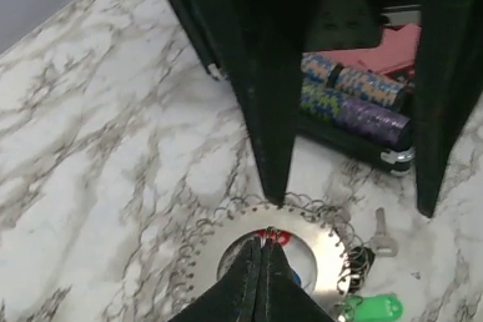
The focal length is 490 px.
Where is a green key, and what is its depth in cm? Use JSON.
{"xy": [385, 307], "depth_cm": 39.4}
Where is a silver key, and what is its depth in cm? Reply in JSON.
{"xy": [382, 243], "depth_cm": 43.6}
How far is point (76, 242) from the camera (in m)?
0.455
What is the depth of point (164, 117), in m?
0.556
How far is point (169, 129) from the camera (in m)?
0.543
